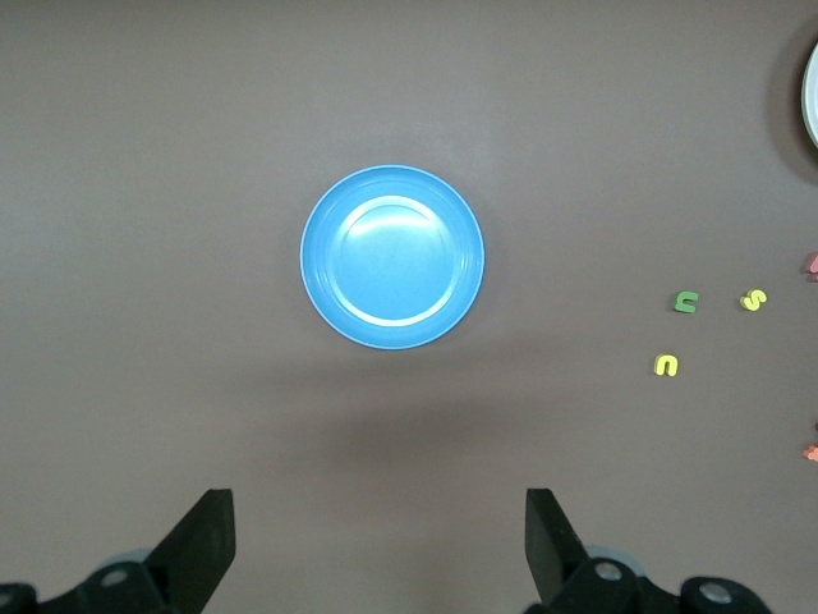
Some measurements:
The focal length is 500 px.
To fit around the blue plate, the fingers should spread 19.9 cm.
